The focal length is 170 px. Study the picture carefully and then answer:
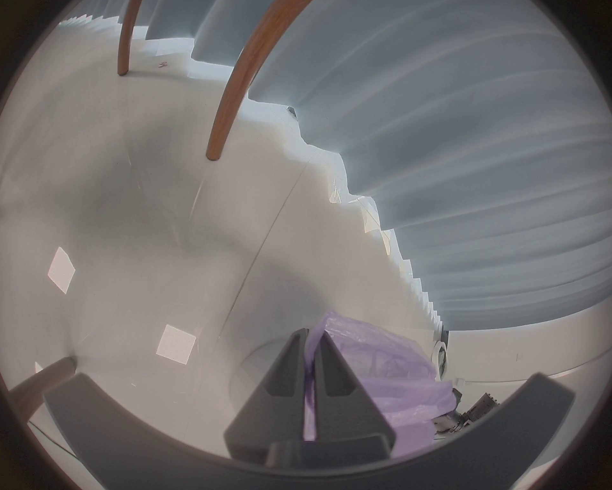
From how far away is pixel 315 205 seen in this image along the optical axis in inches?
16.39

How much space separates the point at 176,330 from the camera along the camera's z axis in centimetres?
18.2

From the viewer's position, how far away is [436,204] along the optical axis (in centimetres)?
42.6

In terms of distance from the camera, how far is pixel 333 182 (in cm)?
48.8

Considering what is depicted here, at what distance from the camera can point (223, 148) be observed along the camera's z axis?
0.902 ft

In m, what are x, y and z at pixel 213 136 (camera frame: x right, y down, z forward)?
(-0.144, -0.170, 0.211)

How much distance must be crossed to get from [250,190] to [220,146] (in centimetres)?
9.6

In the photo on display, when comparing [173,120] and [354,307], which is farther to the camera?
[354,307]

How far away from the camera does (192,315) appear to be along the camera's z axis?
0.20 meters

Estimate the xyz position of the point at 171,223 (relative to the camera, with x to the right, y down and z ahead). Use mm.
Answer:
(-199, -32, 205)

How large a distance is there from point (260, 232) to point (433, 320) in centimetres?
163.2

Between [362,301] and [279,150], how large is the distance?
0.48m

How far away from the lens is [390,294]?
621mm

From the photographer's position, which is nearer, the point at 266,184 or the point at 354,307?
the point at 266,184

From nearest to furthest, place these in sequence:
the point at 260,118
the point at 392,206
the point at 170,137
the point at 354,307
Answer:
the point at 170,137 → the point at 260,118 → the point at 354,307 → the point at 392,206

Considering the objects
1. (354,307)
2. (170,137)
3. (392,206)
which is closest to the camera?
(170,137)

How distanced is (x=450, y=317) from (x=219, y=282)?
1804mm

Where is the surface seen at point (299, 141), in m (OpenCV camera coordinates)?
(-0.017, -0.288, 0.419)

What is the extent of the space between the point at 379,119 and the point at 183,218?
457 mm

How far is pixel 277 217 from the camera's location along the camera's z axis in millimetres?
334

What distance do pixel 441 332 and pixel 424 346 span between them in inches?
34.05

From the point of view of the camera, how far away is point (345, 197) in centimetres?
51.3

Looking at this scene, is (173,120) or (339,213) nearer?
(173,120)
